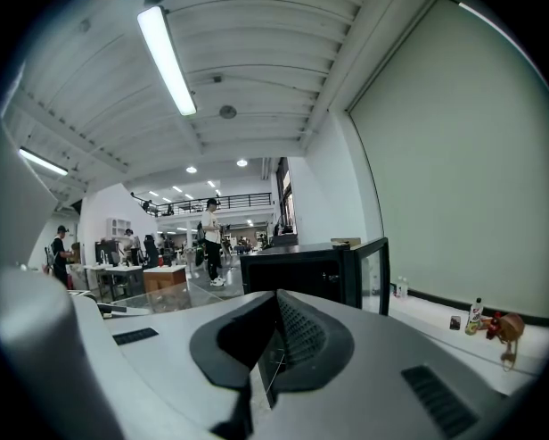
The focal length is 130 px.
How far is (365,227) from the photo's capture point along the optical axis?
4.048 ft

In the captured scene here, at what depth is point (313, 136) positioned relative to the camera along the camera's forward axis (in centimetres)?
219.2

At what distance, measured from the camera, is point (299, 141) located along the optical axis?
2.620m

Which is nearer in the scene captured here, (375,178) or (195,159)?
(375,178)

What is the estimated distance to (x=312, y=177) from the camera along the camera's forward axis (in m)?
2.479

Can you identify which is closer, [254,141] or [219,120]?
[219,120]

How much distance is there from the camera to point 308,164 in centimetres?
258.5

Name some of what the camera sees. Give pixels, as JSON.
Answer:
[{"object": "thin glass", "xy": [157, 301]}, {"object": "person", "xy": [210, 240]}]

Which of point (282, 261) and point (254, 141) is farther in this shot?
point (254, 141)

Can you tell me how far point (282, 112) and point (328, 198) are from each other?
1.586 metres

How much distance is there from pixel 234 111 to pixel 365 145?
1.618 meters

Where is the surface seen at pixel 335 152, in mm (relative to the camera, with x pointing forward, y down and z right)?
(1621, -911, 815)

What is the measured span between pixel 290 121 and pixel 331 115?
0.835m

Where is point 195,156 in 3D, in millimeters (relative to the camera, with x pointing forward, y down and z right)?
(2390, -1290, -1598)

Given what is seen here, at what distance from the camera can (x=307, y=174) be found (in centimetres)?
273.4

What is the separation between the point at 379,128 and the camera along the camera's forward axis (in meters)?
1.068

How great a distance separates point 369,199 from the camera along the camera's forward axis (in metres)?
1.273

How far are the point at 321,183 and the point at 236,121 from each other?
5.816 ft
